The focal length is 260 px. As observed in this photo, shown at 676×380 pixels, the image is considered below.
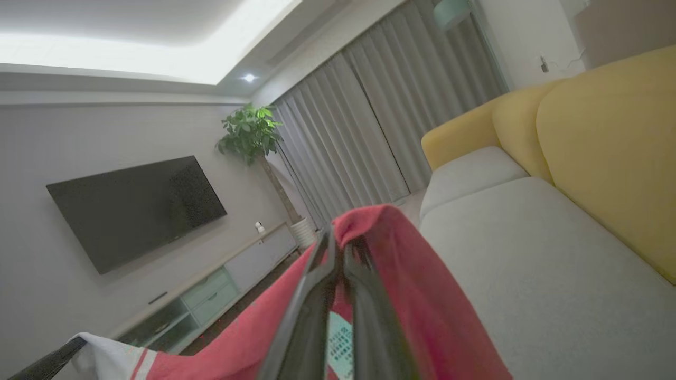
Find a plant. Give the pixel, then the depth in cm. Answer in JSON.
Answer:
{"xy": [249, 132], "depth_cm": 317.6}

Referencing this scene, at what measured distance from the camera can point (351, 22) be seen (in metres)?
3.08

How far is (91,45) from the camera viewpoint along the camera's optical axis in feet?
6.38

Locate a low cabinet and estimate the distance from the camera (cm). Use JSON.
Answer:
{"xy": [210, 295], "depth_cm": 211.8}

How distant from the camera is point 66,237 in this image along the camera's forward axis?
1.75m

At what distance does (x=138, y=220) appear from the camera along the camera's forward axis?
2.11 meters

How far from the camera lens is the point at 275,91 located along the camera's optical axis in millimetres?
3741

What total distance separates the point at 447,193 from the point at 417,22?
252.8 centimetres

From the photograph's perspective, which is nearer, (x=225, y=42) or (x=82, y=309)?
(x=82, y=309)

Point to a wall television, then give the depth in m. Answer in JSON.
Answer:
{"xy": [137, 206], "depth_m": 2.134}

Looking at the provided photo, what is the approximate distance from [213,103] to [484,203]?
11.270ft

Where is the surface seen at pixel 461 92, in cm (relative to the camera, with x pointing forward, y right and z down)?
(299.4, 143.0, -137.9)

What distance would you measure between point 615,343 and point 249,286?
8.092 ft

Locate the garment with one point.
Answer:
(422, 295)

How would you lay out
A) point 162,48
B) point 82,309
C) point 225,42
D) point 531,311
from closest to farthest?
point 531,311, point 82,309, point 162,48, point 225,42

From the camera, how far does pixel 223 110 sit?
3459 mm

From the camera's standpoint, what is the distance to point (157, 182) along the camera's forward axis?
2.33m

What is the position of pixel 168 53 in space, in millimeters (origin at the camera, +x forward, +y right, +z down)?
(2472, -1661, -1540)

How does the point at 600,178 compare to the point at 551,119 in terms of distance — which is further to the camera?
the point at 551,119

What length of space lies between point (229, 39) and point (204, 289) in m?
2.51

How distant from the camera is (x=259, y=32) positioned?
8.944ft
